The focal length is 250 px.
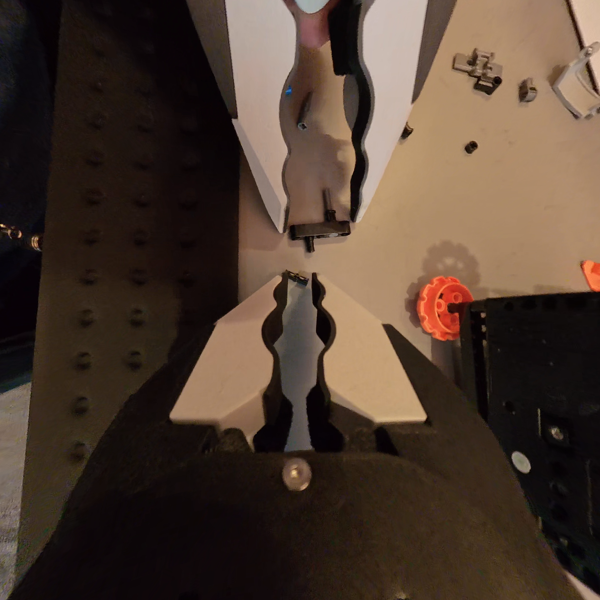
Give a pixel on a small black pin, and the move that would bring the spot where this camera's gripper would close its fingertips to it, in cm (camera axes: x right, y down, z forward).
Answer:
(298, 278), offset (-0.2, 0.1, 0.5)

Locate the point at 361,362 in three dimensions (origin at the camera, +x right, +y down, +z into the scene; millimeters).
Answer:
(19, 20, 79)

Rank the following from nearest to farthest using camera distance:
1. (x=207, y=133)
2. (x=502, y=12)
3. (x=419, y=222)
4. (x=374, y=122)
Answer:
(x=374, y=122) → (x=207, y=133) → (x=419, y=222) → (x=502, y=12)

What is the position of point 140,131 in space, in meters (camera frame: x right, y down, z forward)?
(-0.088, -0.093, 0.140)

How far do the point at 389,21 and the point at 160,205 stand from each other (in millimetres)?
130

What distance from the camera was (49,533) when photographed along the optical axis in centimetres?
11.6

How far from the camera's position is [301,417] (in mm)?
154

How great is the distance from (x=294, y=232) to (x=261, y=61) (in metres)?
0.08

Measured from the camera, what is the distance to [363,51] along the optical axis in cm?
10.1

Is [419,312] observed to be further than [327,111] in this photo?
No

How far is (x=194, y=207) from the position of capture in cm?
14.0

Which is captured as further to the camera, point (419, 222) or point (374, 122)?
point (419, 222)

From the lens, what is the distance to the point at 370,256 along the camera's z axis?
169 millimetres

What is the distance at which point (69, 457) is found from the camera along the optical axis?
12.0cm

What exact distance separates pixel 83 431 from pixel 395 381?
0.483 feet

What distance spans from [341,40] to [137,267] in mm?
146

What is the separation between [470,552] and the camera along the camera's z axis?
4.0cm

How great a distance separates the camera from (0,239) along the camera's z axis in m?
0.14
